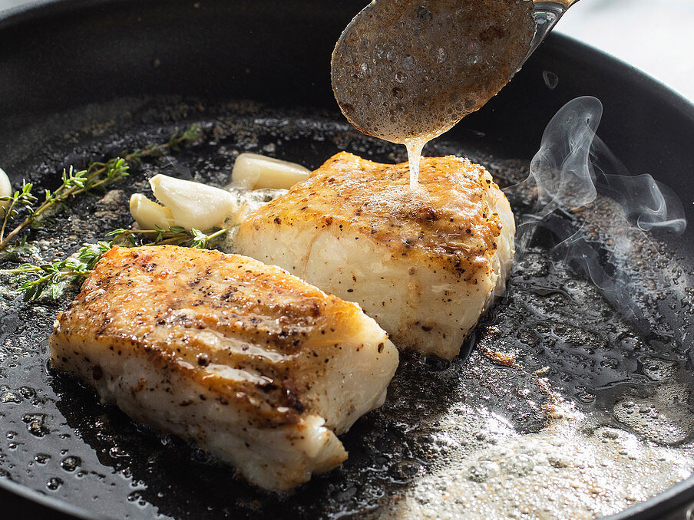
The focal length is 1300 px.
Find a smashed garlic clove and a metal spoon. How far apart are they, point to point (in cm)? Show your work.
Smashed garlic clove: at (193, 202), depth ≈ 43.9 cm
Metal spoon: at (477, 32), depth ≈ 41.2 cm
Difference in the image plane ≈ 10.9 cm
Depth difference = 43.9 - 41.2 = 2.7 cm
Straight-line distance = sqrt(difference in the image plane^2 + depth difference^2) = sqrt(10.9^2 + 2.7^2) = 11.2 cm
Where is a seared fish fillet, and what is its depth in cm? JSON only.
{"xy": [226, 357], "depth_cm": 36.1}
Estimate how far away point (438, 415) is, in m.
0.38
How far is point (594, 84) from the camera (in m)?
0.48
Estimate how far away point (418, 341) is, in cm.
40.0
